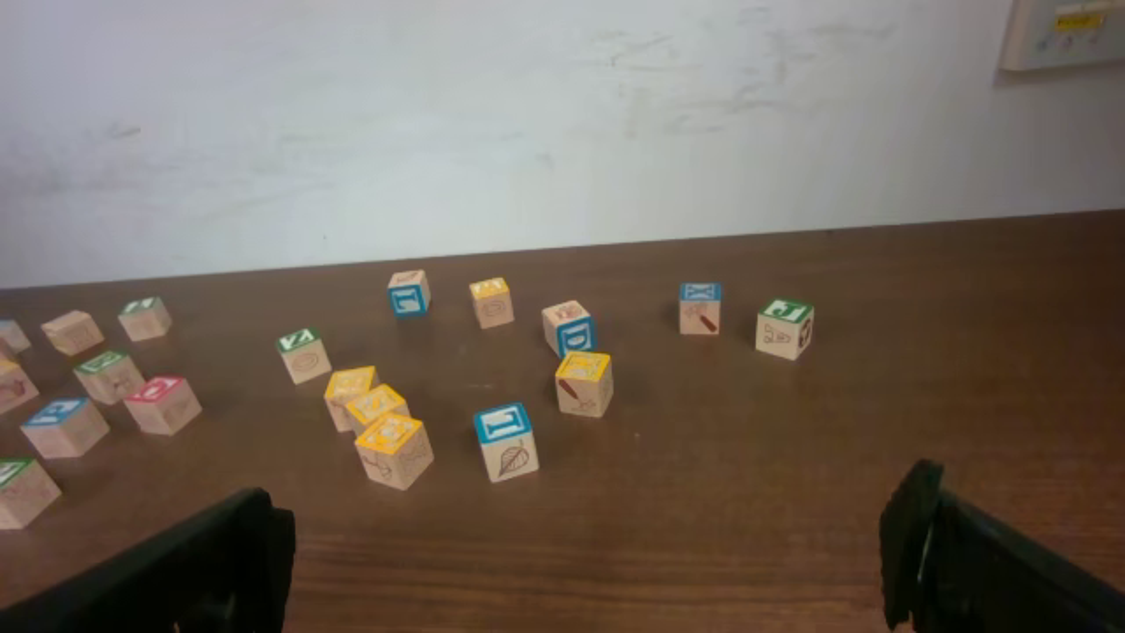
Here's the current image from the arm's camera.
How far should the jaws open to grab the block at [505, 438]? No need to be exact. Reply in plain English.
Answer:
A gripper closing on the block at [505, 438] needs an opening of about 1 inch.
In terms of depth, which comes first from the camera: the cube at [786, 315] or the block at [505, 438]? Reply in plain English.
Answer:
Between the block at [505, 438] and the cube at [786, 315], the nearer to the camera turns out to be the block.
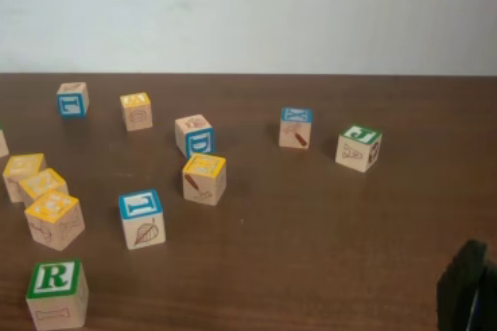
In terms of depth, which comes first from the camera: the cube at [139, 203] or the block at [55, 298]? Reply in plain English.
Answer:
Between the block at [55, 298] and the cube at [139, 203], the nearer to the camera turns out to be the block.
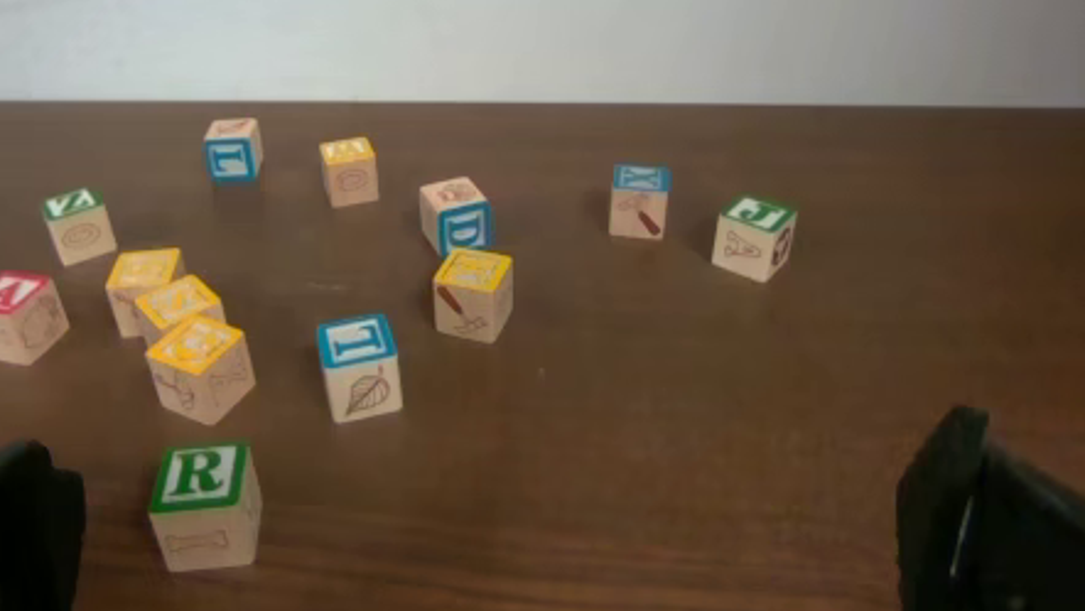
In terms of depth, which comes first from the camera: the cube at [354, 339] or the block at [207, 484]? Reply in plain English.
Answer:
Between the block at [207, 484] and the cube at [354, 339], the nearer to the camera turns out to be the block.
